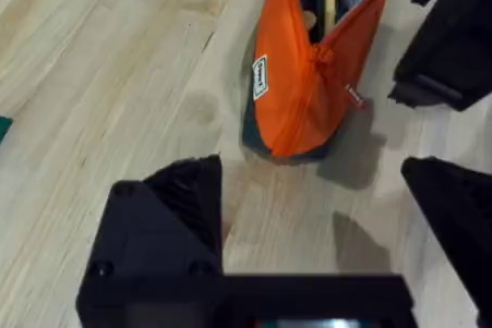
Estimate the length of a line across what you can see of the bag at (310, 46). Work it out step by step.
True span ≈ 9.7 cm
Edge pixels: (257, 35), (366, 58)
Span in the image = sqrt((366 - 257)^2 + (58 - 35)^2) = 111 px
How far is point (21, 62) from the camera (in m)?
0.409
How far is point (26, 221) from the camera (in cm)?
33.7
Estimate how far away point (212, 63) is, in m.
0.407
